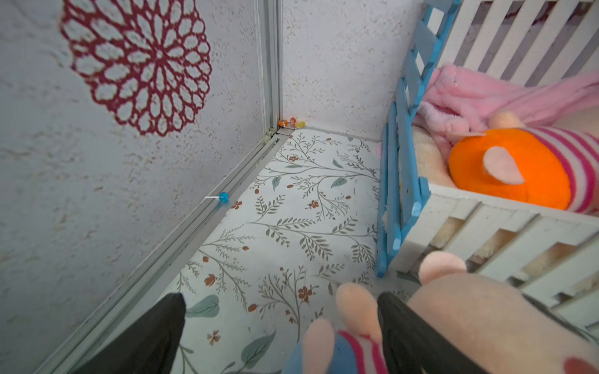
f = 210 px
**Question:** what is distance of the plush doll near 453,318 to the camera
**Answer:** approx. 10.2 centimetres

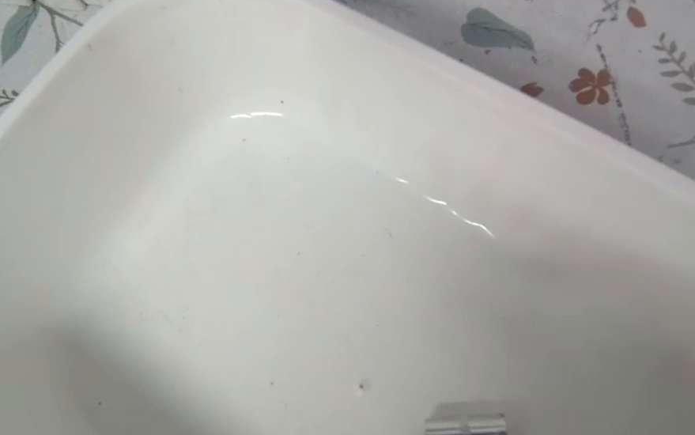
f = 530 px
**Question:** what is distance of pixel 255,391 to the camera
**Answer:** approx. 19.1 centimetres

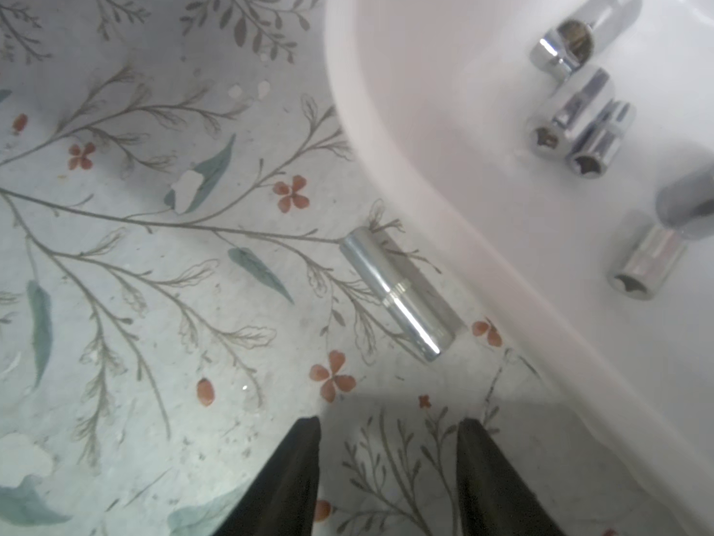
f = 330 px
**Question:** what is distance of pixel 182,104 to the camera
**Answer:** approx. 14.2 centimetres

